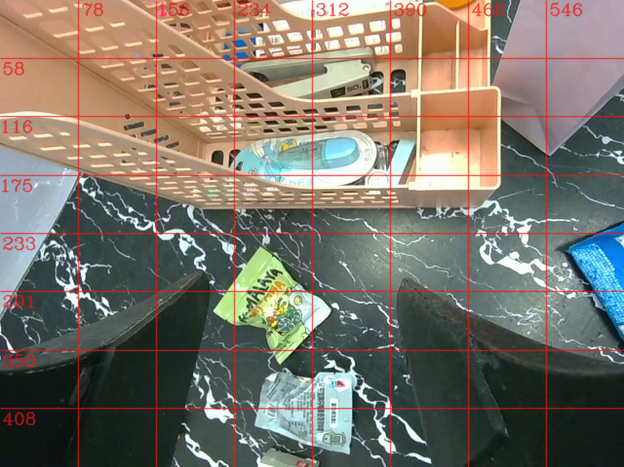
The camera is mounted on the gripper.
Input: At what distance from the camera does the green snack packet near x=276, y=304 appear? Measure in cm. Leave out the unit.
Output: 40.8
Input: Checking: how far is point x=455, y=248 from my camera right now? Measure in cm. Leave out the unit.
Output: 38.2
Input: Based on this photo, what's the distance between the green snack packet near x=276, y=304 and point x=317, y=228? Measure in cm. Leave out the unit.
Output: 9.4
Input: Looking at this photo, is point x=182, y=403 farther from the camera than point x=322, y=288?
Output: no
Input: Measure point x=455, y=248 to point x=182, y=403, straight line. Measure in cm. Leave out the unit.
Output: 32.5
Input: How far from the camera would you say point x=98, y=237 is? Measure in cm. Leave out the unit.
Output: 51.2
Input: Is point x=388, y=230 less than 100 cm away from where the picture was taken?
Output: yes
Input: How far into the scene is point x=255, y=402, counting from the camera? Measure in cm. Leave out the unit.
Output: 42.6
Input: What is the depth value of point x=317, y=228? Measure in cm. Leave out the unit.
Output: 42.5
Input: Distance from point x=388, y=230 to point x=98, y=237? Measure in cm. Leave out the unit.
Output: 38.1
